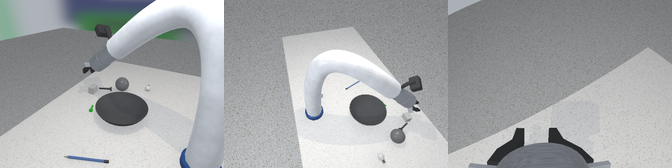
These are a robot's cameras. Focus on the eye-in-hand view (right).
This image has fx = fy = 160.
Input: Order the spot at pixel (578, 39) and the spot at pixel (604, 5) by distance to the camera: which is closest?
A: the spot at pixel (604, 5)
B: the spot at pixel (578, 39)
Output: B
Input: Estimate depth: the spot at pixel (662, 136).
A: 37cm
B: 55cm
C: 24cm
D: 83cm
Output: C
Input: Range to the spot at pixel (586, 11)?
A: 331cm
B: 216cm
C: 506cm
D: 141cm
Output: B
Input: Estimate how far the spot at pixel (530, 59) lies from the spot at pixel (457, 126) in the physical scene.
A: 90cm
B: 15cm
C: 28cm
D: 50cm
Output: A
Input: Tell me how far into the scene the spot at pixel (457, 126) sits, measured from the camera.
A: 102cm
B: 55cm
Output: A
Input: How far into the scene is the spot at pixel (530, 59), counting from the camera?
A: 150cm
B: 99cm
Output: A
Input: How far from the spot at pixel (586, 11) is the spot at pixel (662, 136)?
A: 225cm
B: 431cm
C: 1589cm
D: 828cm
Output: A
